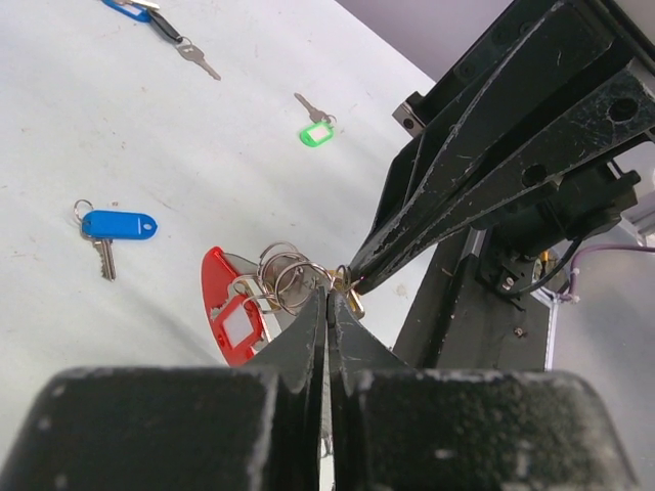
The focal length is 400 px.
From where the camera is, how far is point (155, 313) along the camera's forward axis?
274mm

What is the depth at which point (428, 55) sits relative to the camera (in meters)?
0.686

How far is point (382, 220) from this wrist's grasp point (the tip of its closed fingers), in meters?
0.053

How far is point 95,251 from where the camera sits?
0.277 m

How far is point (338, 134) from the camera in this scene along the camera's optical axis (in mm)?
464

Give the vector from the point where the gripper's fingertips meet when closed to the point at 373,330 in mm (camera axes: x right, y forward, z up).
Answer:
(38, 199, -54)

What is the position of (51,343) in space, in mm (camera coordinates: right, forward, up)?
(-168, 238, -57)

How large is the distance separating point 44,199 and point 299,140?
0.786ft

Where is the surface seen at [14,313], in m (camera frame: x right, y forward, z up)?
(-0.190, 0.237, -0.039)

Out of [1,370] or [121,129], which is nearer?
[1,370]

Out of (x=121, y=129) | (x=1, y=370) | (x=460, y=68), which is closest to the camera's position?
(x=460, y=68)

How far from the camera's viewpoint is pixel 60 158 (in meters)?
0.300

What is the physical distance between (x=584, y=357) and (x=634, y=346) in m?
0.115

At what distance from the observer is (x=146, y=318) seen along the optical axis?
0.269 metres

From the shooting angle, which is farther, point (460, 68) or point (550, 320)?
point (550, 320)

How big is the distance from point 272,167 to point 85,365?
232mm

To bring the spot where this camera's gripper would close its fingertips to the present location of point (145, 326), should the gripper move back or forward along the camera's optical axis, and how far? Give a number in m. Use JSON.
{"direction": "forward", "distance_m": 0.117}

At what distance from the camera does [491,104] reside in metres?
0.144

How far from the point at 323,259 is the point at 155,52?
0.271 m

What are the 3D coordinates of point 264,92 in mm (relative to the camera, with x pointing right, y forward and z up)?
(-74, 444, 173)

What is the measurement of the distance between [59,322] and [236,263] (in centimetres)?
14.5

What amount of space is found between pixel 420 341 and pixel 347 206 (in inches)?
5.94

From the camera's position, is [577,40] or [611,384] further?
[611,384]

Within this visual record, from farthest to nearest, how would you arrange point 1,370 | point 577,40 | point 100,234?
point 100,234, point 1,370, point 577,40

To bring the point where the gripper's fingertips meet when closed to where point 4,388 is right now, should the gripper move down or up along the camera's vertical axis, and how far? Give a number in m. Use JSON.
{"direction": "down", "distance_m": 0.059}

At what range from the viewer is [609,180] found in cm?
37.4

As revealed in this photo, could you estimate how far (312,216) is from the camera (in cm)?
38.3
